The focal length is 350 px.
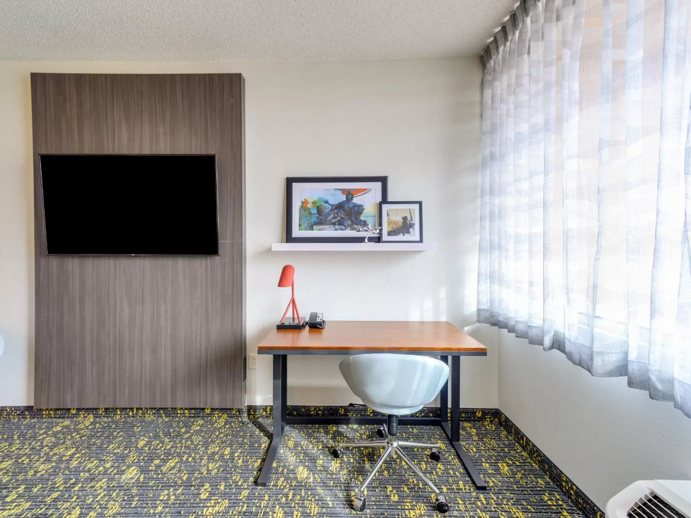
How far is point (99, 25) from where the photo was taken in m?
2.26

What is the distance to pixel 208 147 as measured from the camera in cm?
262

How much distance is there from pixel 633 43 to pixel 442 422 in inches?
93.7

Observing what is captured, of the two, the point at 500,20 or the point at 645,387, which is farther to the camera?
the point at 500,20

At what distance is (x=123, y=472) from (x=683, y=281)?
279cm

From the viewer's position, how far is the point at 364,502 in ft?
5.69

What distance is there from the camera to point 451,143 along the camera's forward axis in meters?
2.73

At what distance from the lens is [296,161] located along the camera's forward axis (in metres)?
2.72

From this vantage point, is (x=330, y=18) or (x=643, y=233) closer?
(x=643, y=233)

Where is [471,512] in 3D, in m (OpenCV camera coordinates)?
(0.62, 1.26, 1.75)

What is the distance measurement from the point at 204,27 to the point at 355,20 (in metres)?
1.01

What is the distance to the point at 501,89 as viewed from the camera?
7.89ft

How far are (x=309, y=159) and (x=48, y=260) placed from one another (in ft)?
7.05

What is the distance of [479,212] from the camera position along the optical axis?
2686 millimetres

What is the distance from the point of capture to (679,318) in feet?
3.90

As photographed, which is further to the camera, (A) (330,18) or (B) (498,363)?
(B) (498,363)

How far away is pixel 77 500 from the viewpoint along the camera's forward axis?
1.77m

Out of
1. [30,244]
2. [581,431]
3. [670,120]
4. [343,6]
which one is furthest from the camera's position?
[30,244]

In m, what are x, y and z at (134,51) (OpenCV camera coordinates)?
(-1.59, -1.55, 2.55)

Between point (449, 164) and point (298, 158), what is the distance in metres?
1.18

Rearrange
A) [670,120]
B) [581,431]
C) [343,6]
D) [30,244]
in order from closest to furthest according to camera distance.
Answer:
1. [670,120]
2. [581,431]
3. [343,6]
4. [30,244]

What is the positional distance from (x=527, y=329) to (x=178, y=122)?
9.20ft

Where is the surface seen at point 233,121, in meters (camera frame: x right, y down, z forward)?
(-0.86, -1.05, 2.63)
